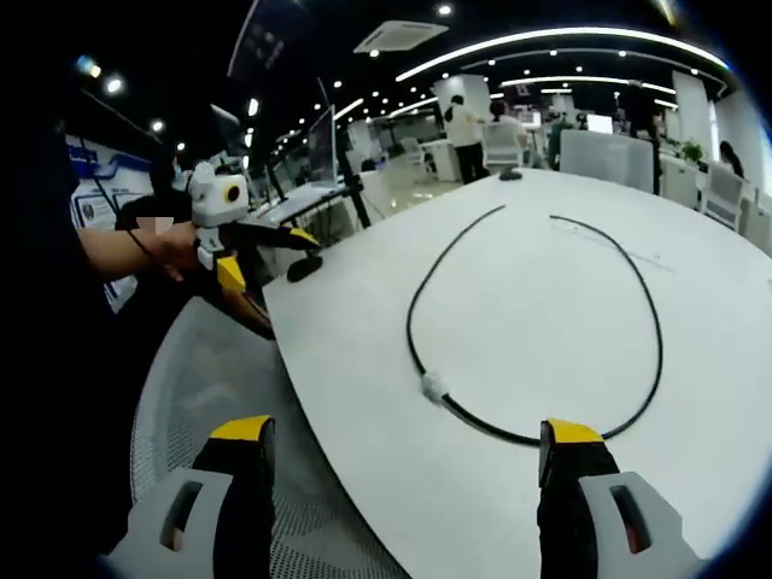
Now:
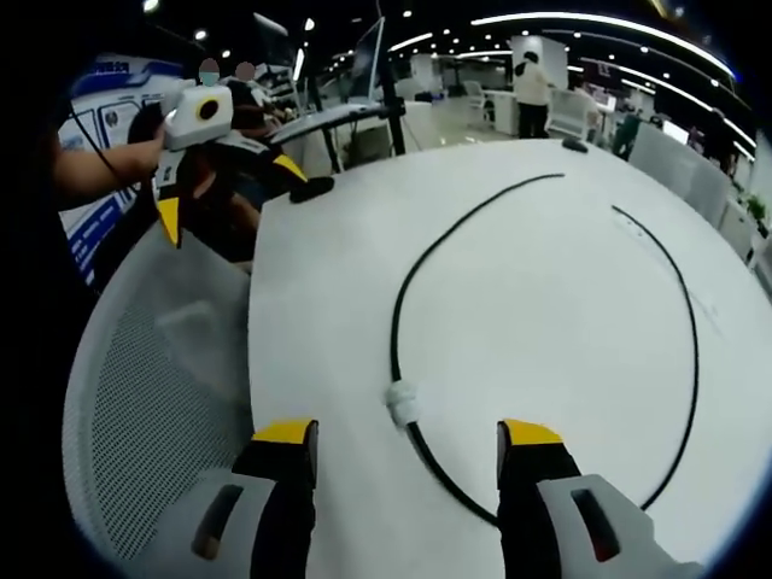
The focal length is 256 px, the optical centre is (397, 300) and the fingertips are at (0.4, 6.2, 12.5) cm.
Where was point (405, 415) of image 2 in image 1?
[439, 390]
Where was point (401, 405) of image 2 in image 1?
[433, 385]
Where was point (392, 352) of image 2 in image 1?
[414, 357]
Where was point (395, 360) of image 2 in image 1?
[418, 361]
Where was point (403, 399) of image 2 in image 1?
[434, 381]
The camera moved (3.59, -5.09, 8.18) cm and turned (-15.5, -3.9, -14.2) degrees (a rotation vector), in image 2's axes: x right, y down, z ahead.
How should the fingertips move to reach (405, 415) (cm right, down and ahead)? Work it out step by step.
Match in image 1: (439, 390)
Lens distortion: small
Corrected for the turn = (439, 390) rotated by (15.5, 3.9, 14.2) degrees = (440, 328)
Disparity in y = 328 - 415 = -87 px
Pixels from centre = 328 - 300 = 28 px
Depth = (focal length * move down - pixels from centre * move ahead) / disparity = (256 * (-5.09) - 28 * 8.18) / (-87) = (-1303.04 - 229.04) / (-87) = -1532.08 / (-87) = 17.6 cm
Right of the camera: about 0.6 cm
Down from the camera: about 8.5 cm
From the fingertips = (right, down, depth) - fingertips = (0.6, 8.5, 17.6) - (0.4, 6.2, 12.5) = (0.2, 2.3, 5.1) cm
Between the fingers? no
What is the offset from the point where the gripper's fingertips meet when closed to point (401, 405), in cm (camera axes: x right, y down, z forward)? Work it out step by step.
Match in image 1: (433, 385)
Lens distortion: small
Corrected for the turn = (433, 385) rotated by (15.5, 3.9, 14.2) degrees = (436, 322)
Disparity in y = 322 - 405 = -83 px
Pixels from centre = 322 - 300 = 22 px
Depth = (focal length * move down - pixels from centre * move ahead) / disparity = (256 * (-5.09) - 22 * 8.18) / (-83) = (-1303.04 - 179.96) / (-83) = -1483 / (-83) = 17.9 cm
Right of the camera: about 0.3 cm
Down from the camera: about 7.8 cm
From the fingertips = (right, down, depth) - fingertips = (0.3, 7.8, 17.9) - (0.4, 6.2, 12.5) = (-0.1, 1.6, 5.4) cm
Between the fingers? no
